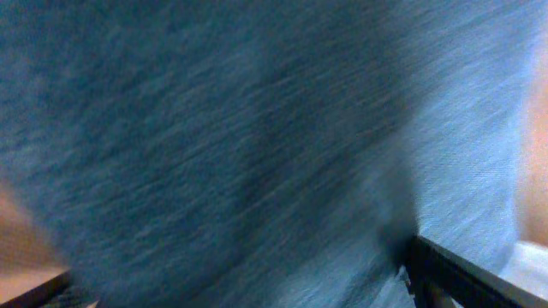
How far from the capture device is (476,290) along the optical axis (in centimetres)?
6.4

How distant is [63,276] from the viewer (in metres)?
0.066

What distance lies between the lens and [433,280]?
80mm

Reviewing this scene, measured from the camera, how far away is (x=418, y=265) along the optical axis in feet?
0.290

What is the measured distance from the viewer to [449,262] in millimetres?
73

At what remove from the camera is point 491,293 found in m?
0.060
